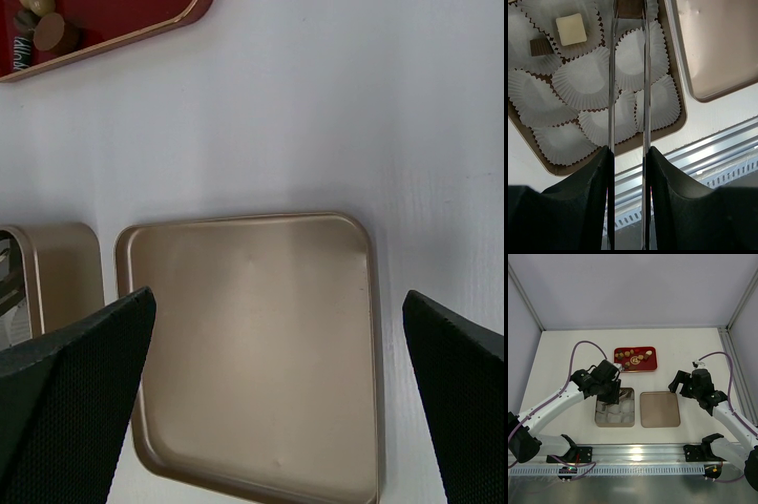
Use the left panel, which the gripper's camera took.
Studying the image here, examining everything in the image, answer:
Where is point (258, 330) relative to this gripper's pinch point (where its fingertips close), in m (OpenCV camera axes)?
(-0.005, 0.033, 0.117)

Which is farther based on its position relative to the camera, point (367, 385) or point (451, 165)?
point (367, 385)

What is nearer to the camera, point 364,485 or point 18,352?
point 18,352

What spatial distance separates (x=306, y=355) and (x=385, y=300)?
6.1 cm

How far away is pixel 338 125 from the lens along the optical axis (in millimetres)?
229

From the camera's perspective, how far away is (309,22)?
23.1 cm

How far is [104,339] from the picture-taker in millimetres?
112

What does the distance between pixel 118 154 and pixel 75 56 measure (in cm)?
7.1

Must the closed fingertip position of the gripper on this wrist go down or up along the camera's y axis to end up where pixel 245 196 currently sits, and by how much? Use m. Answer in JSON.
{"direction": "up", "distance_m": 0.053}

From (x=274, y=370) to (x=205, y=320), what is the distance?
5.9 cm

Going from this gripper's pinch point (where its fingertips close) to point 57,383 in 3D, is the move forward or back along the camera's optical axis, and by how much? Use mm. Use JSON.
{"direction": "back", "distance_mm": 58}

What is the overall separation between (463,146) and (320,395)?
0.537 ft

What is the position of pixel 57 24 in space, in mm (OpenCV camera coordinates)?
(-136, -160, 298)

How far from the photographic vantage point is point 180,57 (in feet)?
0.901

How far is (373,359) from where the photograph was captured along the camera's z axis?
0.231m

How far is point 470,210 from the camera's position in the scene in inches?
7.88

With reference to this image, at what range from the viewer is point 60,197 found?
1.123ft

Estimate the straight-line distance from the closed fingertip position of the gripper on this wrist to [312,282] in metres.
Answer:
0.100

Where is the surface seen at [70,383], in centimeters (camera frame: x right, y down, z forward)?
(-4.1, 3.0, 9.6)

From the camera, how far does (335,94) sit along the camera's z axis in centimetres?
22.8

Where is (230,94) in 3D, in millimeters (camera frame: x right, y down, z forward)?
(-13, -99, 260)

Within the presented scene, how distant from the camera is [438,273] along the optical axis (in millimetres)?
210

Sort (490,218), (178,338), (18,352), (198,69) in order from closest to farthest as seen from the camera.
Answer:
(18,352), (490,218), (198,69), (178,338)

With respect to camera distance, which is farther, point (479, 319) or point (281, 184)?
point (281, 184)

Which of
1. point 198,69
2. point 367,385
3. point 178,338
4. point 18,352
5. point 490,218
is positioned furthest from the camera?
point 178,338

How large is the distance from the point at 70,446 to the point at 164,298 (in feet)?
0.676

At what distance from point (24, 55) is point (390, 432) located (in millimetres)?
380
